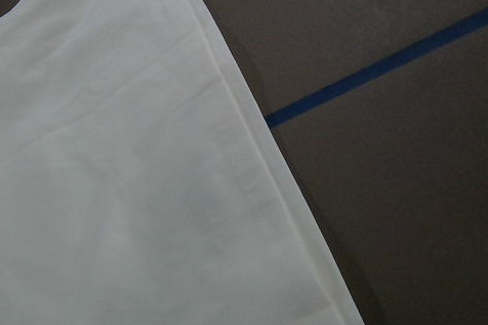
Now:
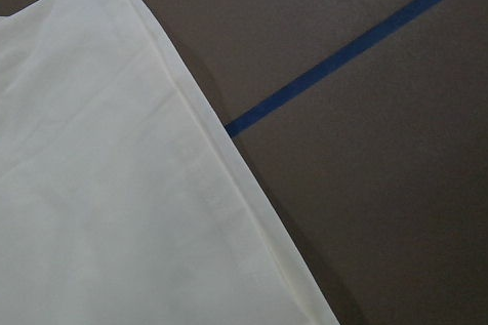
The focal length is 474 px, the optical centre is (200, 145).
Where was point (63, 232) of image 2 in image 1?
[98, 198]
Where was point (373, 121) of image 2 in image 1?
[409, 130]
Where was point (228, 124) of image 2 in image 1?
[267, 115]
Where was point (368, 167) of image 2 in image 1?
[399, 172]
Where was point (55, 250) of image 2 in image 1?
[90, 214]
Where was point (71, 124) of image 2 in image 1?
[113, 97]
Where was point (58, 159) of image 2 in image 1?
[99, 129]
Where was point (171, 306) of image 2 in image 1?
[199, 277]
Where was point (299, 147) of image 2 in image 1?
[335, 145]
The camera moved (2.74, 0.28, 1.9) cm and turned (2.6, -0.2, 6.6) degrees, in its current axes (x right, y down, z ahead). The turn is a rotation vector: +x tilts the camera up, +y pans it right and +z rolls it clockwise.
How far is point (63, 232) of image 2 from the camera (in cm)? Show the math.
Match in image 1: (98, 198)
Lens distortion: small
Without the rotation = (98, 198) rotated by (-2.6, 0.2, -6.6) degrees = (107, 231)
Shift in x = 107 − 63 = 44 px
Pixels from centre = 107 − 200 = -93 px
Depth = (focal length × move right − pixels from centre × move ahead) ÷ shift = (474 × 2.74 − (-93) × 1.9) ÷ 44 = (1298.76 − (-176.7)) ÷ 44 = 1475.46 ÷ 44 = 33.5 cm
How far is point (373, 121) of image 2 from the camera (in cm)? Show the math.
Match in image 1: (409, 130)
Lens distortion: small
Without the rotation = (409, 130) rotated by (-2.6, 0.2, -6.6) degrees = (409, 127)
Shift in x = 409 − 373 = 36 px
Pixels from centre = 409 − 200 = 209 px
Depth = (focal length × move right − pixels from centre × move ahead) ÷ shift = (474 × 2.74 − 209 × 1.9) ÷ 36 = (1298.76 − 397.1) ÷ 36 = 901.66 ÷ 36 = 25.0 cm
